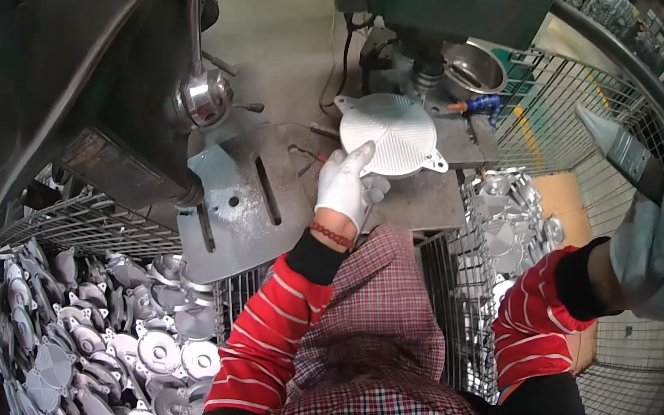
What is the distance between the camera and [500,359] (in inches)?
9.11

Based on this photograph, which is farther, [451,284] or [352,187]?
[451,284]

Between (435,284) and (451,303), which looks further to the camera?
(435,284)

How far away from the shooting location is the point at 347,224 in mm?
311

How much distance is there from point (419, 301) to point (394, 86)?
0.433 metres

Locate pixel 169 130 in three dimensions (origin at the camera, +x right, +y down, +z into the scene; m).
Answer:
(-0.179, -0.084, 0.236)

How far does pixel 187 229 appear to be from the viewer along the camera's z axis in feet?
1.431

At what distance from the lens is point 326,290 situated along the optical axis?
0.317 metres

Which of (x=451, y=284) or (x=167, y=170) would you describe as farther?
(x=451, y=284)

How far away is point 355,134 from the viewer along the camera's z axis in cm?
35.6

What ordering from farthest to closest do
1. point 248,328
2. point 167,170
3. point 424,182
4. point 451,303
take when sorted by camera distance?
point 451,303 > point 424,182 > point 248,328 > point 167,170

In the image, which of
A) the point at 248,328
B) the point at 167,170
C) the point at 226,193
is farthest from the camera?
the point at 226,193

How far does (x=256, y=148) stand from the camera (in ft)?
1.575

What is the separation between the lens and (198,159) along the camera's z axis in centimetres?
48.7

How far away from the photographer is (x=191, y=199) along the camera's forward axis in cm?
34.1

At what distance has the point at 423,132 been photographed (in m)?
0.351

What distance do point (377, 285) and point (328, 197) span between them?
0.295 m

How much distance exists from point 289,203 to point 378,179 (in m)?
0.170

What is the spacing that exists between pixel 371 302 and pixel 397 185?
1.109 feet

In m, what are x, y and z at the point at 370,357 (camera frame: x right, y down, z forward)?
(0.070, 0.274, 0.417)

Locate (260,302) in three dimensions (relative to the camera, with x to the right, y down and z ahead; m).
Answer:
(-0.091, 0.122, 0.308)

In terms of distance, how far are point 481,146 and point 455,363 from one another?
790 millimetres

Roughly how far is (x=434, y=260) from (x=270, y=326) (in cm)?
81.5
